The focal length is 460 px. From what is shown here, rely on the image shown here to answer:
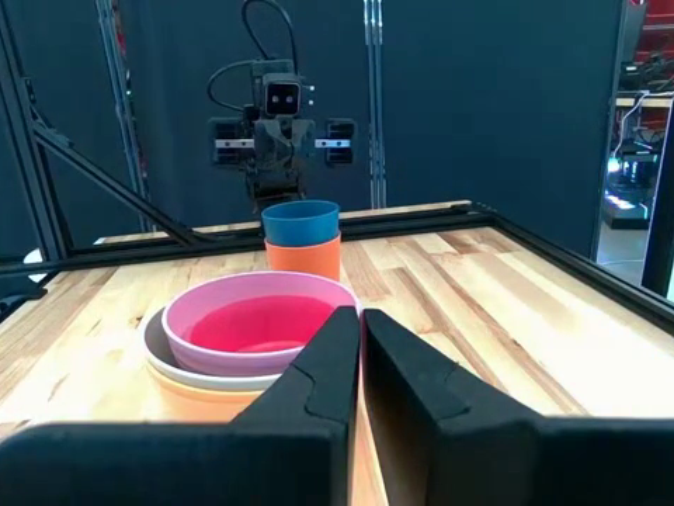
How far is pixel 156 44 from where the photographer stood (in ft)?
3.900

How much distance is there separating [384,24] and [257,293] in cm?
102.5

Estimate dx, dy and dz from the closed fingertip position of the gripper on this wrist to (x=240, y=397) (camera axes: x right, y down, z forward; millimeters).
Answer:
(-63, 67, 161)

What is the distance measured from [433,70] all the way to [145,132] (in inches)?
31.95

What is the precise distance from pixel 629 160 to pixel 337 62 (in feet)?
9.314

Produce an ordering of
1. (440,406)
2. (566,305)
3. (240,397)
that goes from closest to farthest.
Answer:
(440,406) → (240,397) → (566,305)

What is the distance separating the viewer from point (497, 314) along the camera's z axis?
50.1 cm

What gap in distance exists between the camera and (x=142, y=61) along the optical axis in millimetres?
1199

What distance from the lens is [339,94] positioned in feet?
4.072

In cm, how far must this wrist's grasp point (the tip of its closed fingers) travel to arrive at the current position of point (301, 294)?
30.2

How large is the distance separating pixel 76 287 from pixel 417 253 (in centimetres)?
51.0

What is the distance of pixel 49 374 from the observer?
1.432 feet

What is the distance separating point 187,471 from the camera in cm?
3.4

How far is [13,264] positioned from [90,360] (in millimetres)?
374

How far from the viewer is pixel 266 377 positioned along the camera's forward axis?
270mm

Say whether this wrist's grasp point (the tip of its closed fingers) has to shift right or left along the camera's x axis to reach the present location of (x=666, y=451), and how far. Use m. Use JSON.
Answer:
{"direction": "right", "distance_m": 0.020}

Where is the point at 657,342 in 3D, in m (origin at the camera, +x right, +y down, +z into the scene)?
(0.294, 0.082, 0.429)

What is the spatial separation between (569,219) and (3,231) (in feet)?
5.428

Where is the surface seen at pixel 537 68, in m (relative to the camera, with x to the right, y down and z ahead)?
(0.547, -0.507, 1.271)

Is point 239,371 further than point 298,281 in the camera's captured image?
No

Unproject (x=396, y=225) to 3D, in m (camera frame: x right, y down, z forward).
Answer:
(0.103, -0.048, 0.806)

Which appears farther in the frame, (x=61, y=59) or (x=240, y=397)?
(x=61, y=59)

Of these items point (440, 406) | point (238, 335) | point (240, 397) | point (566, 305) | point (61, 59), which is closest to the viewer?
point (440, 406)

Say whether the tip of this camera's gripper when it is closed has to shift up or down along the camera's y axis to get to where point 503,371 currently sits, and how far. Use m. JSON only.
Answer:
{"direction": "down", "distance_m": 0.084}

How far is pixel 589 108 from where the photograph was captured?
1.322 meters

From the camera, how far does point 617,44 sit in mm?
1279

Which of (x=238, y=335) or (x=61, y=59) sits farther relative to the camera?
(x=61, y=59)
